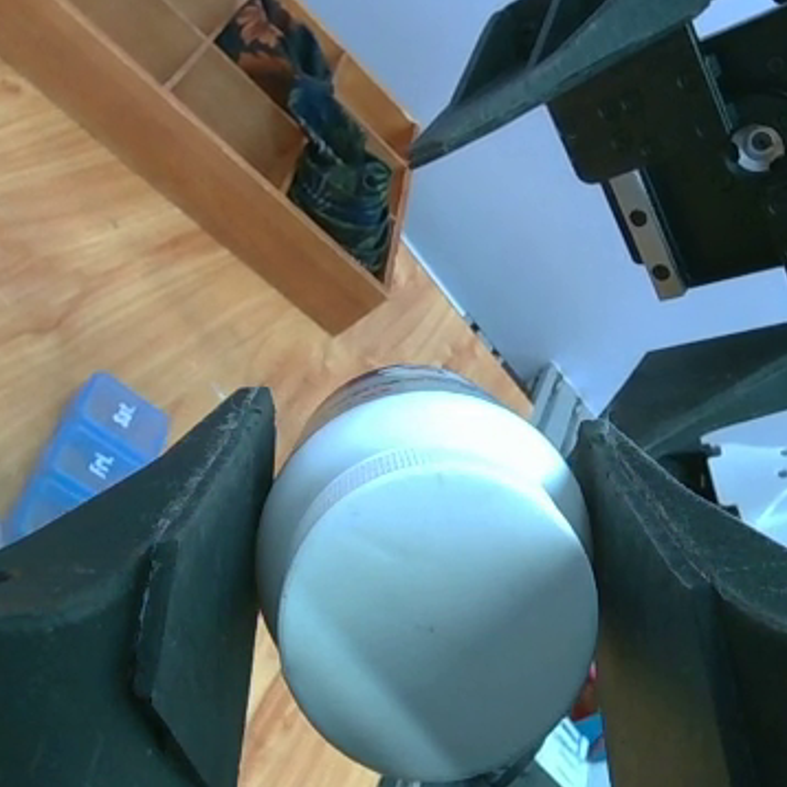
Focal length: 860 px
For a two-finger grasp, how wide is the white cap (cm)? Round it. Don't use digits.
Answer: Four centimetres
